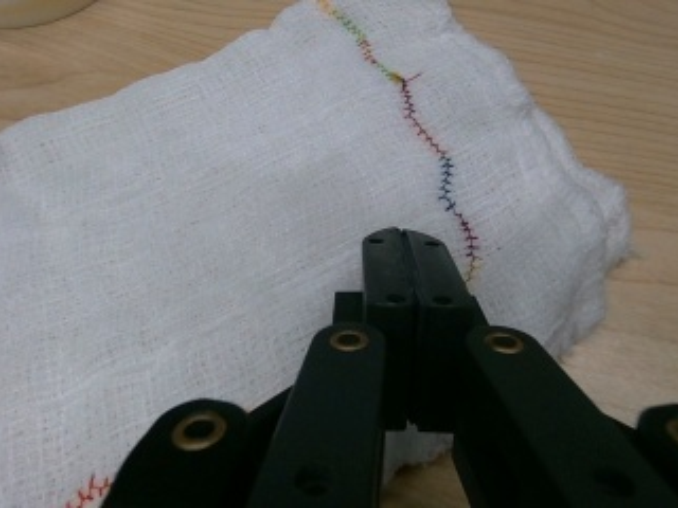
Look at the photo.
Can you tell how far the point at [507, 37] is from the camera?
16.0cm
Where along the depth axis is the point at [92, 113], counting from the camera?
14.5cm
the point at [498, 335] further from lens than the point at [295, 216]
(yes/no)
no
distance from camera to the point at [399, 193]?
12.7cm
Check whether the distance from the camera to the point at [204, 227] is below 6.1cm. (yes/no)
no
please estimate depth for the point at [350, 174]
13.2cm
